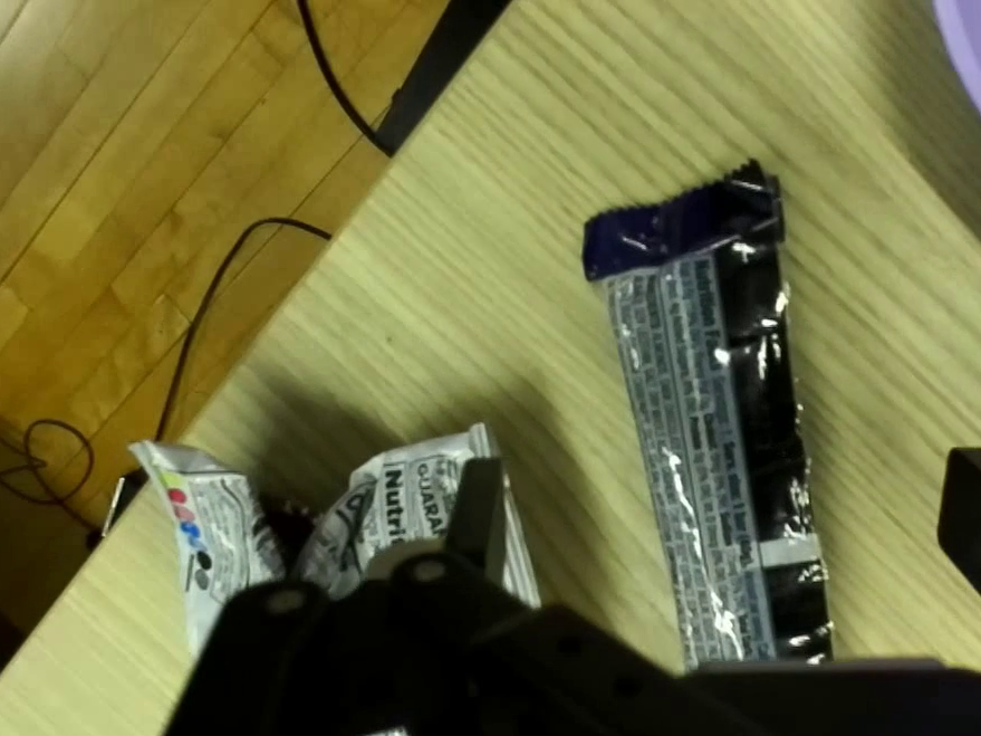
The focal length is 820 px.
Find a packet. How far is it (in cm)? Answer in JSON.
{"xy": [680, 255], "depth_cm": 17.8}
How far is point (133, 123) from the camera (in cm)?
102.5
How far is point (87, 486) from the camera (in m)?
1.196
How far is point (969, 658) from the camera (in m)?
0.200
